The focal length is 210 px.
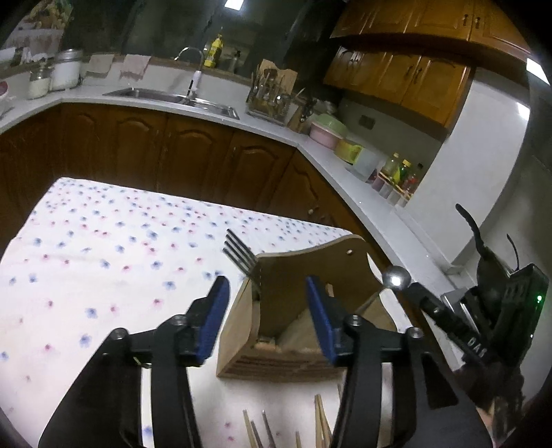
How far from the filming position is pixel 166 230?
1.076 feet

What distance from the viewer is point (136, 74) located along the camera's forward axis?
3.277ft

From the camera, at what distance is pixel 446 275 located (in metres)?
0.554

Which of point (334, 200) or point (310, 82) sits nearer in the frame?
point (334, 200)

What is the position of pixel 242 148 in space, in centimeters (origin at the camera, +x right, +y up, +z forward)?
(-12.4, 41.4, 106.6)

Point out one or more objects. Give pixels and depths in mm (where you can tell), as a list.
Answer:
- fork (242, 257)
- flower-print cloth (104, 258): 233 mm
- wooden utensil holder (293, 310): 201 mm

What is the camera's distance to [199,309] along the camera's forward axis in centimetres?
8.6

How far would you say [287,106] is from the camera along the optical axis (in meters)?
1.308

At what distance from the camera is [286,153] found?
114.3 cm

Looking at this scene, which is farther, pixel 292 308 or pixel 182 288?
pixel 182 288

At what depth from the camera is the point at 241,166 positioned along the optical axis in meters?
1.136

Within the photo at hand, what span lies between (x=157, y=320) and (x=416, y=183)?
45.74 inches

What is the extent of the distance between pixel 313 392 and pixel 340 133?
1.558 m

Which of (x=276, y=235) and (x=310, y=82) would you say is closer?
(x=276, y=235)

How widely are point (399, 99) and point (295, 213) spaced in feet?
2.671

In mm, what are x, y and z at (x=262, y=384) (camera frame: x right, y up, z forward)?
(-5, -183, 199)

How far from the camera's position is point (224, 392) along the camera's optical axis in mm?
177

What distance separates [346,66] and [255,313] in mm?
1690
